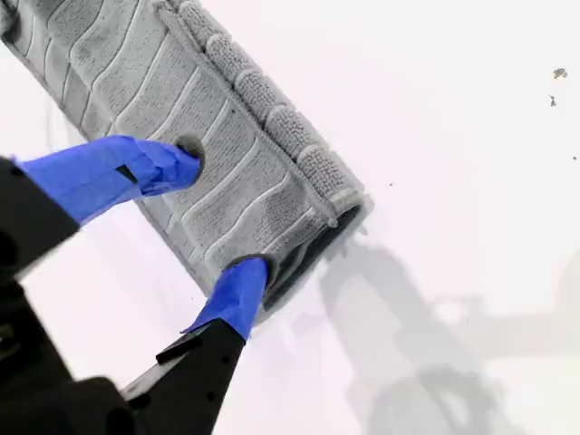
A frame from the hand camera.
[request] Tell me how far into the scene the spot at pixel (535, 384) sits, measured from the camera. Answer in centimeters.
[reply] Approx. 14.8 cm
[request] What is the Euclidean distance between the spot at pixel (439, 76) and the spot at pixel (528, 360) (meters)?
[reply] Approx. 0.108 m
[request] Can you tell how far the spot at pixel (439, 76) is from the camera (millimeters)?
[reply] Approx. 150 mm
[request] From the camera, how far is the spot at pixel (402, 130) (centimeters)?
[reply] Approx. 15.9 cm
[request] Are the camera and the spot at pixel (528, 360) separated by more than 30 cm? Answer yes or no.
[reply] No
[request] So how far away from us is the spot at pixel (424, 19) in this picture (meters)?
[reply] Approx. 0.150 m
